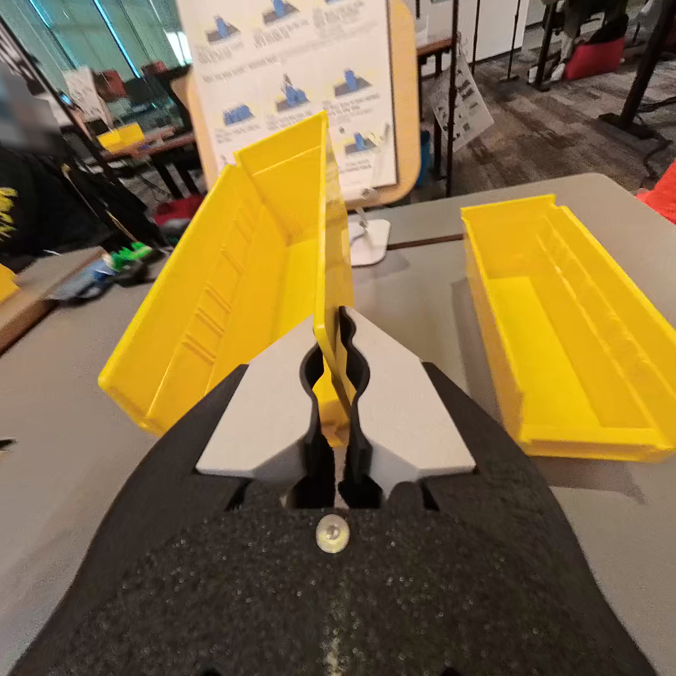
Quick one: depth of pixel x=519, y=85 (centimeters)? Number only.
339.6
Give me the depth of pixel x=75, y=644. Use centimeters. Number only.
3.9
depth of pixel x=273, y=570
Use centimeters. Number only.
4.5
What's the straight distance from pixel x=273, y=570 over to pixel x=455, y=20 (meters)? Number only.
2.029
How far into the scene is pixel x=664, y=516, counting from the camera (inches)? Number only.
8.2
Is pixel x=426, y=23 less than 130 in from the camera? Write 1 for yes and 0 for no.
1
